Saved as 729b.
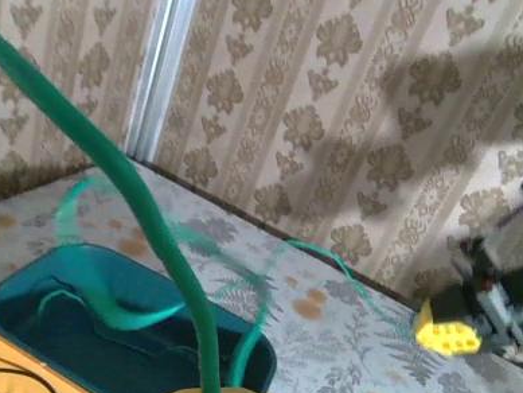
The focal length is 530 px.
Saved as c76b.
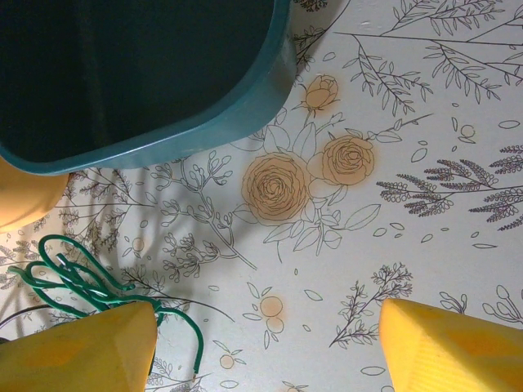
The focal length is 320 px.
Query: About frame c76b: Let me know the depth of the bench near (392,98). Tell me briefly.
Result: Estimated at 6.3 inches.
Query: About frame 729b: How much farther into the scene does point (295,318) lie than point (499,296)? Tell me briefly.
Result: About 6.4 inches.
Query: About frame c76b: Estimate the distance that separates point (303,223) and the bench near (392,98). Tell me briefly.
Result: The distance is about 3.1 inches.
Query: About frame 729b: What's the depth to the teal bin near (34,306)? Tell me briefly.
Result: 18.5 inches.
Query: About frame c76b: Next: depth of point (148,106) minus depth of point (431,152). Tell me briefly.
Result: 1.9 inches behind.
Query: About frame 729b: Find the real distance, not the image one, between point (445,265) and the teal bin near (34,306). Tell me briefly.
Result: Roughly 22.7 inches.
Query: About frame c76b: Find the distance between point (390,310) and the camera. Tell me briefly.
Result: 3.4 inches.
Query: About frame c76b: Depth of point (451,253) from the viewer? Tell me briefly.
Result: The depth is 5.8 inches.
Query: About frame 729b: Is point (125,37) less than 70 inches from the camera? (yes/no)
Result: yes
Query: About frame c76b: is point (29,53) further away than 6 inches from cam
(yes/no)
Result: yes
